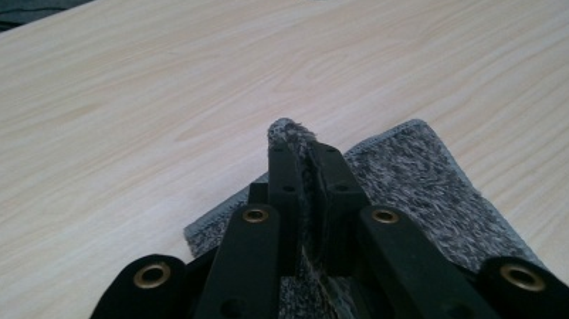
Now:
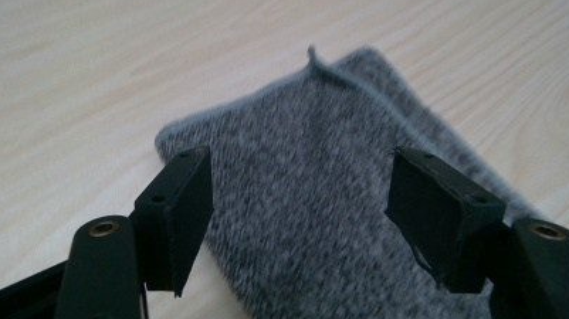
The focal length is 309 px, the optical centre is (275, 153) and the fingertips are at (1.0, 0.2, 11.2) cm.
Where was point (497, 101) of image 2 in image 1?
[555, 184]
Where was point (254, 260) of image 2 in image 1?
out of view
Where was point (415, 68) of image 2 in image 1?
[462, 144]
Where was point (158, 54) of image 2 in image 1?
[203, 118]
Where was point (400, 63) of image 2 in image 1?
[447, 137]
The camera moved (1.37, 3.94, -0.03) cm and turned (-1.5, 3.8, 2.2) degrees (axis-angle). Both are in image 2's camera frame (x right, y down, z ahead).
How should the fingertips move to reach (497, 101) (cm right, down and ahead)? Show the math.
In image 1: (555, 184)
Lens distortion: small
With the camera's turn undone = (555, 184) rotated by (1.5, -3.8, -2.2) degrees = (520, 165)
Shift in y = 165 − 101 = 64 px
Pixels from centre = 165 − 153 = 12 px
Depth = (focal length × move down − pixels from centre × move ahead) / shift = (309 × 3.94 − 12 × (-0.03)) / 64 = (1217.46 − (-0.36)) / 64 = 1217.82 / 64 = 19.0 cm
Right of the camera ≈ 13.8 cm
Down from the camera ≈ -3.3 cm
Offset = (right, down, depth) − fingertips = (13.8, -3.3, 19.0) − (1.0, 0.2, 11.2) = (12.8, -3.5, 7.8) cm
Would the fingertips close on that exact spot? no
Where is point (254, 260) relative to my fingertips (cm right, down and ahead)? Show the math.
In image 1: out of view, so can't triangulate
Depth ≈ 13.9 cm
Right of the camera = (x − centre x) × depth / focal length = (254 − 275) × 13.9 / 309 = -0.9 cm
Down from the camera = (y − centre y) × depth / focal length = (260 − 153) × 13.9 / 309 = 4.8 cm
Offset = (right, down, depth) − fingertips = (-0.9, 4.8, 13.9) − (1.0, 0.2, 11.2) = (-1.9, 4.6, 2.7) cm
Would the fingertips close on that exact spot? no
